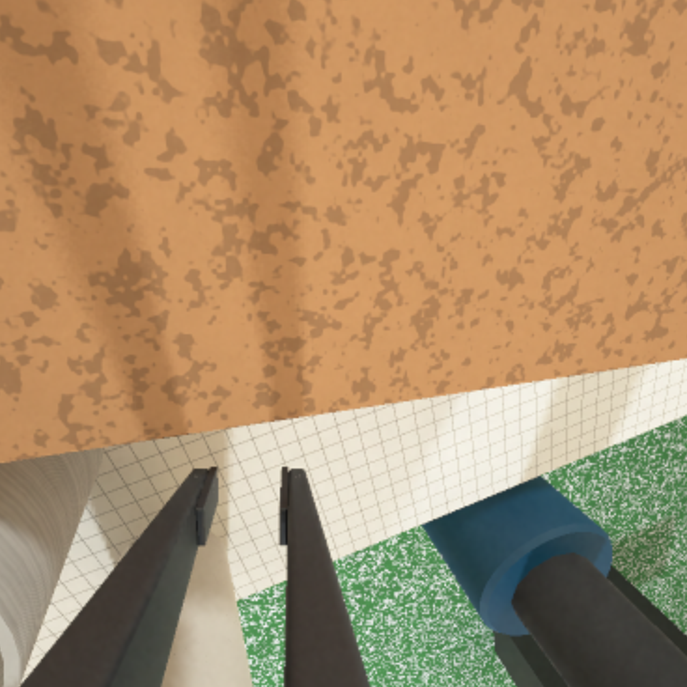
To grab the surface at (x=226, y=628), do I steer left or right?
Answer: left
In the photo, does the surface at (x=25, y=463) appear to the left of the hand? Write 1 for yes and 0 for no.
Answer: 1
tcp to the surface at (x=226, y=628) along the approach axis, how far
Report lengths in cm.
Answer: 2.6
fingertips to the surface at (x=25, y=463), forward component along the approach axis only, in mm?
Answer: 7
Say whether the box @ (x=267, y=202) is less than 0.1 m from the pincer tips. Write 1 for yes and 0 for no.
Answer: 1
